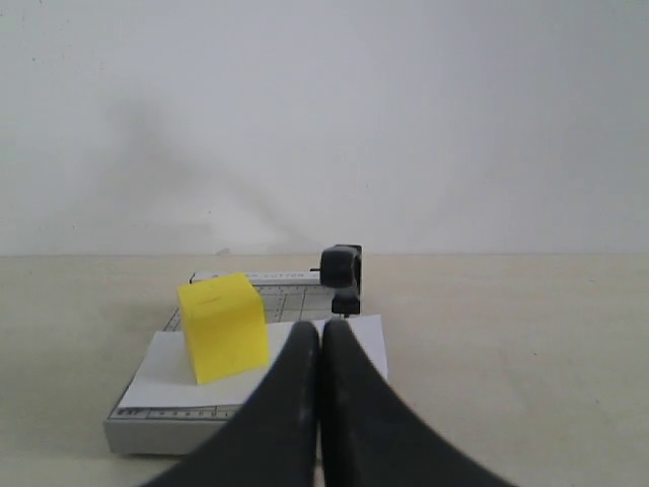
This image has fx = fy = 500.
The point at (341, 413) is at a depth of 7.9 cm.
The camera is separated from the point at (520, 102) by 60.0 cm.
Between the point at (353, 16) and the point at (314, 396), the lens is nearest to the point at (314, 396).
The extra depth of the point at (248, 69) over the point at (622, 438) is 23.4 cm.
The estimated distance from the point at (248, 69) to the point at (341, 413) is 58.7 cm.
The estimated depth of the point at (229, 261) from the camera is 70.7 cm.
The estimated distance from the point at (229, 261) to the point at (314, 396) is 63.1 cm.
